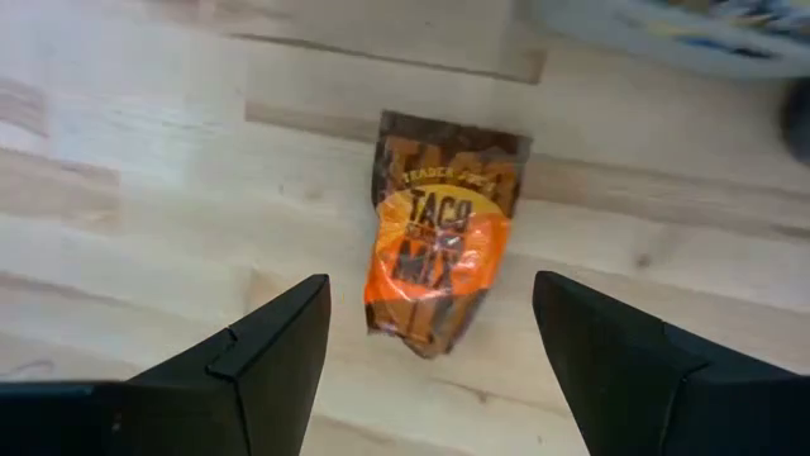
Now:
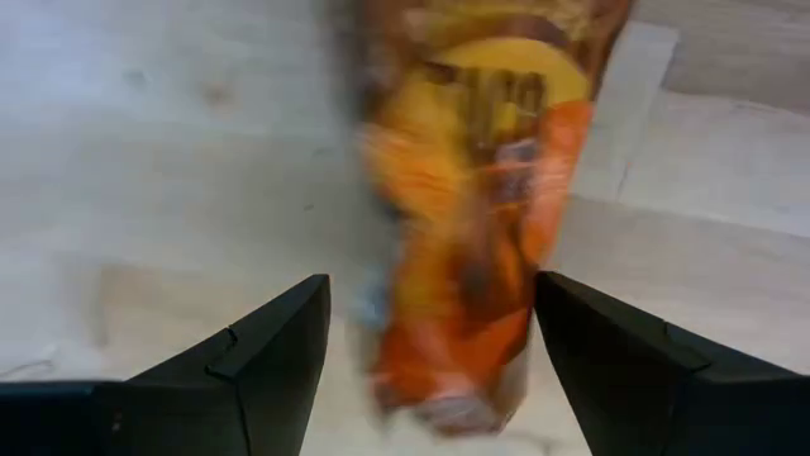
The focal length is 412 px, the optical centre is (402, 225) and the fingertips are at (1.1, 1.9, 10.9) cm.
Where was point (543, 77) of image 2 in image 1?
[471, 202]
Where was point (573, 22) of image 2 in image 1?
[485, 183]
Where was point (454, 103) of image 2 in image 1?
[423, 204]
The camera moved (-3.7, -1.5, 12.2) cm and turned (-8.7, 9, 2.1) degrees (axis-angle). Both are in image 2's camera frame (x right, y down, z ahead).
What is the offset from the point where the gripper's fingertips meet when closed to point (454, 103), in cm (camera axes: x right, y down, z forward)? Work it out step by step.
Match in image 1: (423, 204)
Lens distortion: small
Without the rotation = (423, 204) rotated by (8.7, -9, -2.1) degrees = (356, 140)
Disparity in x = 356 - 454 = -98 px
Pixels from centre = 356 - 402 = -46 px
Depth = (focal length * move right - pixels from centre * move ahead) / disparity = (412 * (-3.7) - (-46) * 12.2) / (-98) = (-1524.4 - (-561.2)) / (-98) = -963.2 / (-98) = 9.8 cm
Right of the camera = (x - centre x) * depth / focal length = (454 - 402) * 9.8 / 412 = 1.2 cm
Down from the camera = (y - centre y) * depth / focal length = (103 - 225) * 9.8 / 412 = -2.9 cm
From the fingertips = (right, down, depth) - fingertips = (1.2, -2.9, 9.8) - (1.1, 1.9, 10.9) = (0.1, -4.8, -1.1) cm
Between the fingers? no
